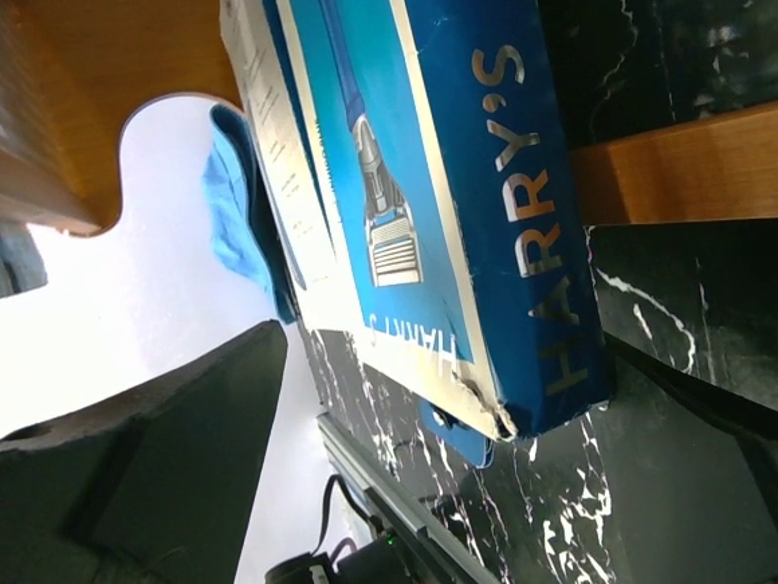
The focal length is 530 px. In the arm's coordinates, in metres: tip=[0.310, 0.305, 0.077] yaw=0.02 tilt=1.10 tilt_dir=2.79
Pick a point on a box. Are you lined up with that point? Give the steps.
Box: at (389, 59)
Where the gripper would land, going straight down: (425, 336)
Gap right in the picture: about -0.015 m
Gap up in the picture: about 0.071 m
Picture right, in the arm's axes = (cos(yaw), sin(yaw)) = (cos(0.02), sin(0.02)) = (1.000, 0.020)
Picture up, in the arm's axes = (-sin(yaw), cos(yaw)) = (-0.020, 1.000)
Move = gap right * picture right + gap up * picture up = -0.015 * (1.000, 0.020) + 0.071 * (-0.020, 1.000) = (-0.016, 0.071) m
Target = tip + move = (0.310, 0.305) + (-0.016, 0.071) = (0.294, 0.376) m
Distance to move = sqrt((-0.016)^2 + 0.071^2) = 0.073 m
Lined up (within 0.02 m)? 0.073 >= 0.02, so no
